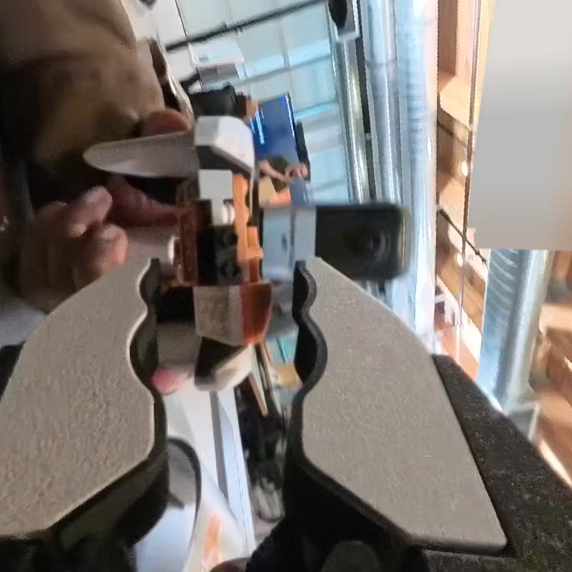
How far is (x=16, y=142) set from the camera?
0.248 m

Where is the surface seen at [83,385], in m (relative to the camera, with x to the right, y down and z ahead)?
(-0.036, 0.017, 0.080)

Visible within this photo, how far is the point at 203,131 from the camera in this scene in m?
0.127

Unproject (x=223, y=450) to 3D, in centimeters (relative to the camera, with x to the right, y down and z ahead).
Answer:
(-9.0, 21.8, 62.9)

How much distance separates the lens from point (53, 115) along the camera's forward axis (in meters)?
0.236

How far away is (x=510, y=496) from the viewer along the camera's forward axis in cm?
7.3

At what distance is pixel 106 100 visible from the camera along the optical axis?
0.814 ft

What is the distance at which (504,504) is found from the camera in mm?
71

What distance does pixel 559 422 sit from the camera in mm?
4972

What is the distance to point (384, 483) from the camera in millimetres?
71

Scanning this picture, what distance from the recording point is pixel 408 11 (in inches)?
180.97
